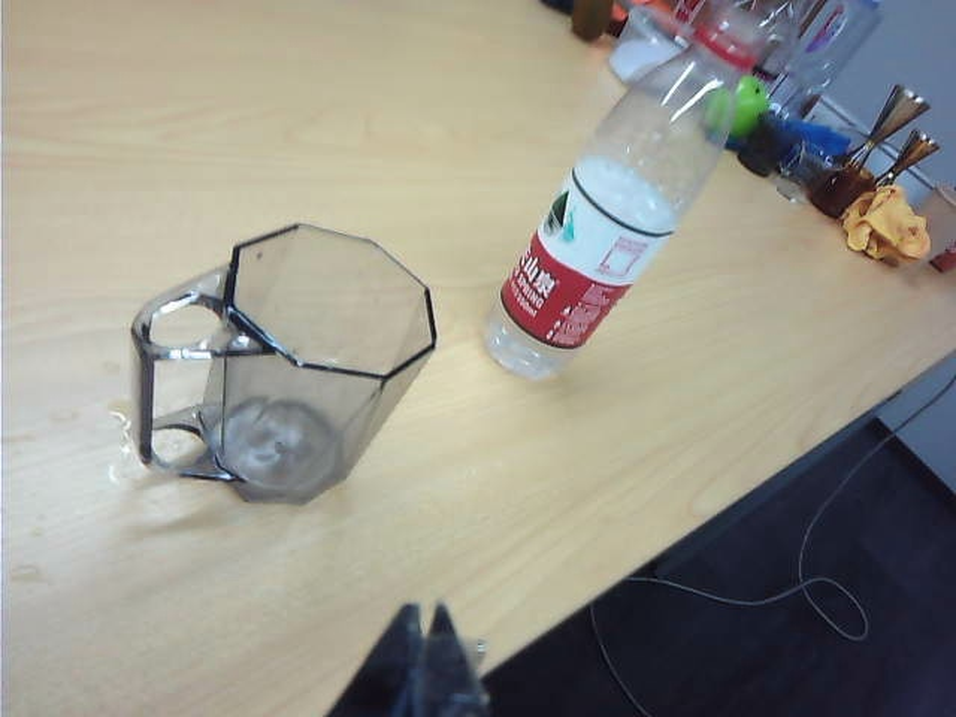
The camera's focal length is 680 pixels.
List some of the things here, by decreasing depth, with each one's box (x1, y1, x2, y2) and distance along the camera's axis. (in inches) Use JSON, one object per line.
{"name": "plastic water bottle", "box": [771, 0, 881, 115], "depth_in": 39.4}
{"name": "metal double jigger", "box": [875, 128, 940, 185], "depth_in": 37.8}
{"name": "brown glass bottle", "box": [810, 164, 875, 218], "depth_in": 37.5}
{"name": "blue plastic object", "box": [783, 120, 851, 157], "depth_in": 37.5}
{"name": "clear plastic container", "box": [609, 4, 692, 84], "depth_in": 37.1}
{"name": "green toy", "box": [705, 75, 769, 140], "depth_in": 36.7}
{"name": "metal double jigger", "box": [847, 85, 931, 167], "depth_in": 36.3}
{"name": "plastic water bottle", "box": [485, 0, 765, 379], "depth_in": 13.9}
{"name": "transparent gray mug", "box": [131, 224, 436, 503], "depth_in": 11.8}

